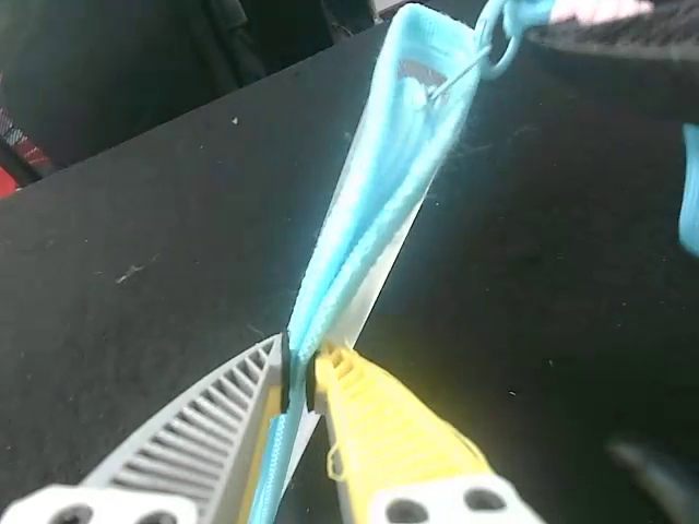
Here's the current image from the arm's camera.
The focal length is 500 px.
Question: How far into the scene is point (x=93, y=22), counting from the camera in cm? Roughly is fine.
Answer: about 68 cm

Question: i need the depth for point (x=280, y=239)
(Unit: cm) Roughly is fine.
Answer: about 39 cm

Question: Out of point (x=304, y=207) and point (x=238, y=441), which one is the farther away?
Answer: point (x=304, y=207)

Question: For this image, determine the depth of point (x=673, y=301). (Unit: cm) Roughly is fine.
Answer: about 27 cm

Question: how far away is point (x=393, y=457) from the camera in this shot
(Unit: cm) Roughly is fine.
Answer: about 9 cm

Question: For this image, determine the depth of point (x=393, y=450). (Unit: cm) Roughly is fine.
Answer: about 9 cm

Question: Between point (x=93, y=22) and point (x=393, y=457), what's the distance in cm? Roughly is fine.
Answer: about 77 cm

